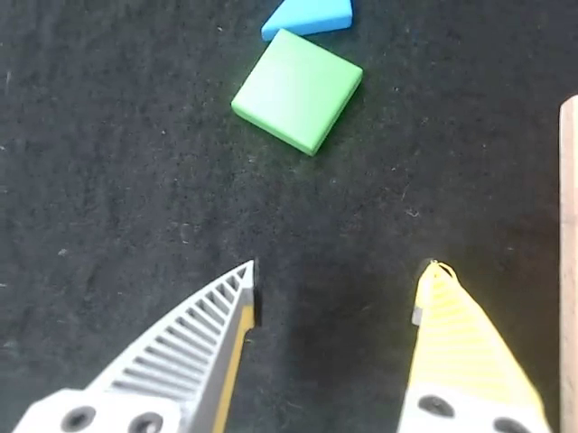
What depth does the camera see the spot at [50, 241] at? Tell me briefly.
About 161mm.
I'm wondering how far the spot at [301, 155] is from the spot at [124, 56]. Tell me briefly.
Roughly 86mm in a straight line.
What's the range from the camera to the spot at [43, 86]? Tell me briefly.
Looks like 172mm.
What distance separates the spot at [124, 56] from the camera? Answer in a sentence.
It's roughly 170mm from the lens.
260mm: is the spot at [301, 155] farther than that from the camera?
No.
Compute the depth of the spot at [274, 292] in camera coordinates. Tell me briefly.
Approximately 146mm.
